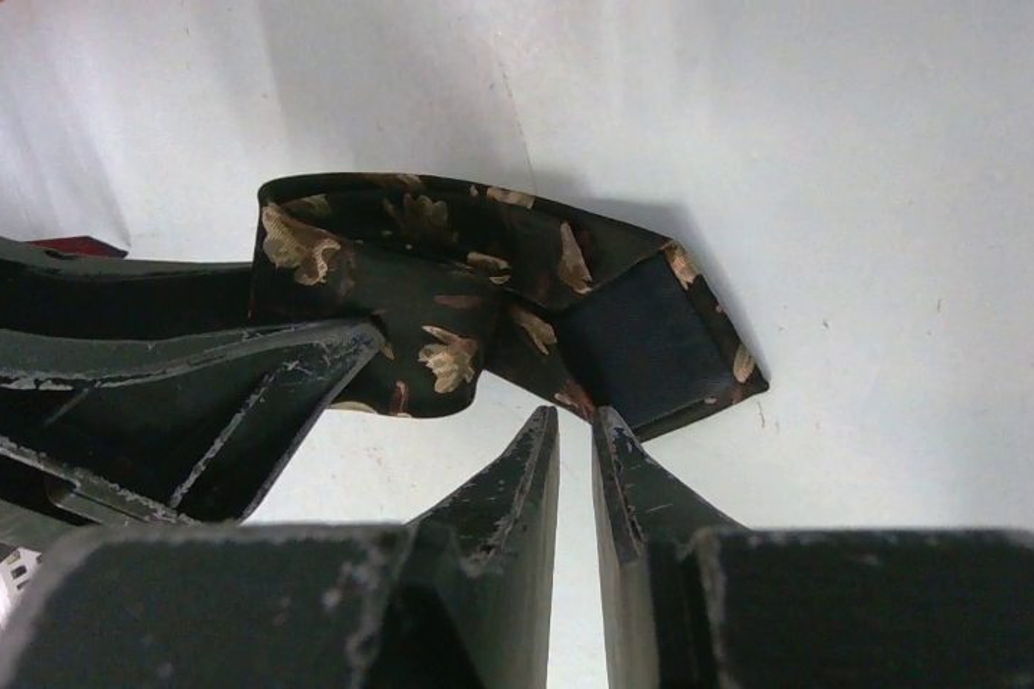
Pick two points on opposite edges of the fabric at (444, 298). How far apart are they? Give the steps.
Actual size: about 15.7 cm
Endpoints: (252, 282), (731, 323)
Apparent size = sqrt((731 - 252)^2 + (323 - 282)^2) = 481 px
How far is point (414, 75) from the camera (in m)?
0.238
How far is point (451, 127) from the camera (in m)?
0.236
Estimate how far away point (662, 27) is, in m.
0.188
